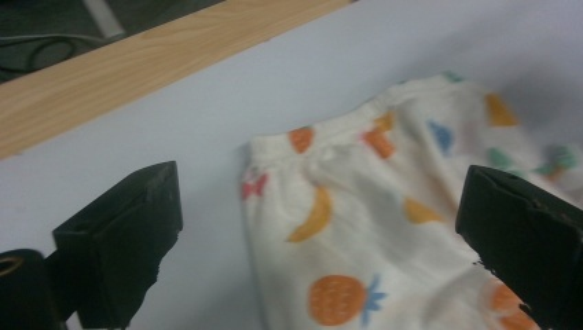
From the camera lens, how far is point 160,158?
0.20 metres

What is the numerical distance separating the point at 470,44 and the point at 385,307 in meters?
0.25

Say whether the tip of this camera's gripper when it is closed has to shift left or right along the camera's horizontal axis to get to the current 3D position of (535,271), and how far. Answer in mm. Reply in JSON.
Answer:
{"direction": "right", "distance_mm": 45}

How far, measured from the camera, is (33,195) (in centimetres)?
18.0

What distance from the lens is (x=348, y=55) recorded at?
0.26m

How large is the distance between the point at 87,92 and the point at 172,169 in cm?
22.1

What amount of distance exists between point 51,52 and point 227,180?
1.27 m

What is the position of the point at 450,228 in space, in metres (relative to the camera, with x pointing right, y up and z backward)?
(0.089, -0.036, -0.168)

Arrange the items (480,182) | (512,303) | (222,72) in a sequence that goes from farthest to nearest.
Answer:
(222,72)
(512,303)
(480,182)

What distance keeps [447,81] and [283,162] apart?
0.467 ft

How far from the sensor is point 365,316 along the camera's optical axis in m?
0.16

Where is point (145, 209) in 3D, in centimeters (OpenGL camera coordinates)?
(-3.4, -1.0, -7.0)

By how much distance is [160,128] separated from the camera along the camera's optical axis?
20.8 centimetres

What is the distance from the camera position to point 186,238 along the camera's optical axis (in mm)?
172

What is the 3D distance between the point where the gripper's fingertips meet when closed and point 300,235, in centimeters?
7.1

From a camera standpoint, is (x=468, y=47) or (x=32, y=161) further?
(x=468, y=47)

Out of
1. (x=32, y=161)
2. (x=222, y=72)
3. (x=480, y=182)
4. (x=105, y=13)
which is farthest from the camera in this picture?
(x=105, y=13)

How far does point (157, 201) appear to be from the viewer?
7.5cm

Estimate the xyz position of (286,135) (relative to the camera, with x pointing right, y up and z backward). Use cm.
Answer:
(-0.3, 2.0, -20.4)

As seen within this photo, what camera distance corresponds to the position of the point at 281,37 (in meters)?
0.26

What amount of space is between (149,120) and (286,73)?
0.360 ft

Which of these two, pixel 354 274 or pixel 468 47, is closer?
pixel 354 274

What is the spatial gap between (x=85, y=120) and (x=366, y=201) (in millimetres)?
221

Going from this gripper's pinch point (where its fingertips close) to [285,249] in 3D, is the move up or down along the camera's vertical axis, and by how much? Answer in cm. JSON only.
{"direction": "down", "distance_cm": 4.1}

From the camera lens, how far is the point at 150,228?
0.236ft

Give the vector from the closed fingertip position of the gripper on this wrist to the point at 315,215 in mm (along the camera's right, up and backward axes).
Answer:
(5, -23, -69)

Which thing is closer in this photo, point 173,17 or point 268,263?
point 268,263
